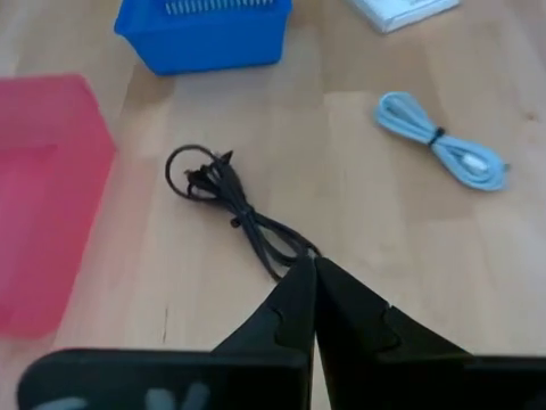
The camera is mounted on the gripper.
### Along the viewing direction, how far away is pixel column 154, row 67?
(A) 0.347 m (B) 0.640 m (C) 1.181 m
(A) 0.347 m

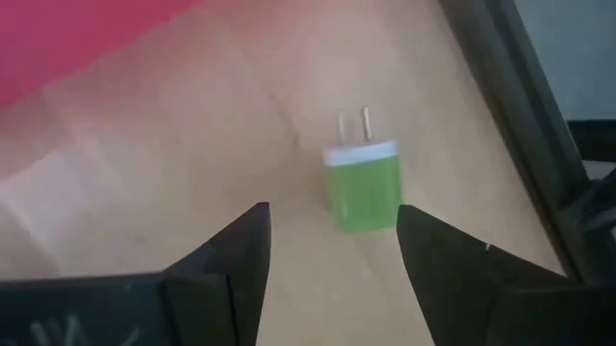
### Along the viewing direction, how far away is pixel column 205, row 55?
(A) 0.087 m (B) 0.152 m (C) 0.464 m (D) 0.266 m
(B) 0.152 m

